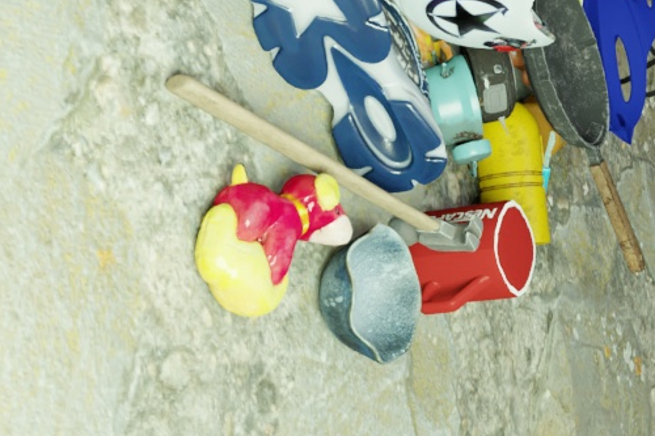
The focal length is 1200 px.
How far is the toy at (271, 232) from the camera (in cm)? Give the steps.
Edges: (195, 239), (351, 239)
Real size ≈ 11.5 cm
Apparent size = 351 - 195 = 156 px
Depth = focal length · real size / apparent size = 1200 · 11.5 / 156 = 88.5 cm
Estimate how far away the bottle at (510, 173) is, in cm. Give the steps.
Edges: (538, 108), (534, 240)
Real size ≈ 13.9 cm
Apparent size = √((538 - 534)² + (240 - 108)²) = 132 px
Depth = focal length · real size / apparent size = 1200 · 13.9 / 132 = 126.4 cm
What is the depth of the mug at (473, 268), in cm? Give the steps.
Edges: (414, 266), (535, 242)
Real size ≈ 11.3 cm
Apparent size = √((535 - 414)² + (266 - 242)²) = 123 px
Depth = focal length · real size / apparent size = 1200 · 11.3 / 123 = 110.2 cm
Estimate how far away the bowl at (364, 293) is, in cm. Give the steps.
Edges: (378, 224), (379, 362)
Real size ≈ 11.3 cm
Apparent size = √((379 - 378)² + (362 - 224)²) = 138 px
Depth = focal length · real size / apparent size = 1200 · 11.3 / 138 = 98.3 cm
